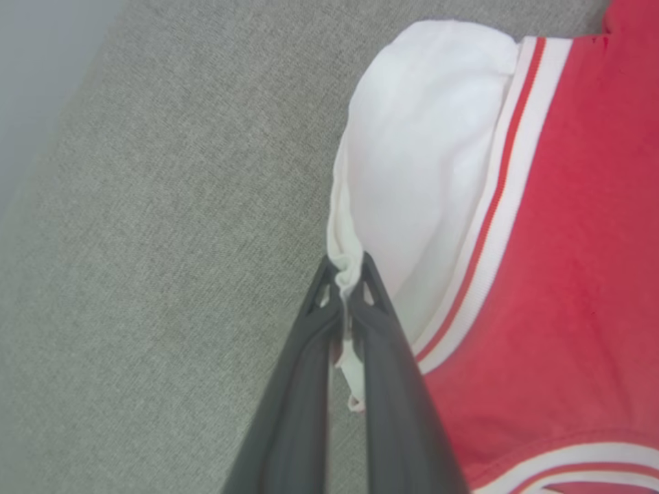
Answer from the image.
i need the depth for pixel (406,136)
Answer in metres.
0.129 m
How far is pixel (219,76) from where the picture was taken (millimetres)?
172 mm
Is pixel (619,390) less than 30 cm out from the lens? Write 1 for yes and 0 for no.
1
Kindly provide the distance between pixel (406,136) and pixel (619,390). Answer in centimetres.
13.8 cm
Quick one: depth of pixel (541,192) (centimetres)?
12.9 cm
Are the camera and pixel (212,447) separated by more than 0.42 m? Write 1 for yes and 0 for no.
0
